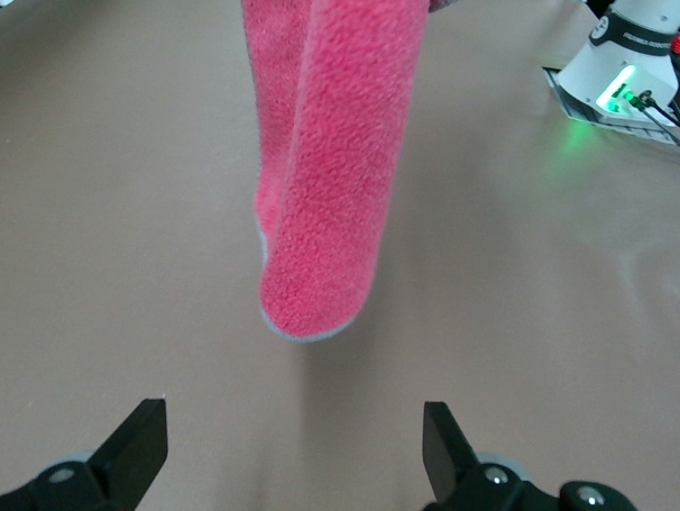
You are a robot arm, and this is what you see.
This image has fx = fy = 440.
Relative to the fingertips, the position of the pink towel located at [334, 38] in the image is higher.
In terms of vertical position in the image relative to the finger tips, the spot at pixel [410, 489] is further down.
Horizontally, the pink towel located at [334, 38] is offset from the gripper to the right.
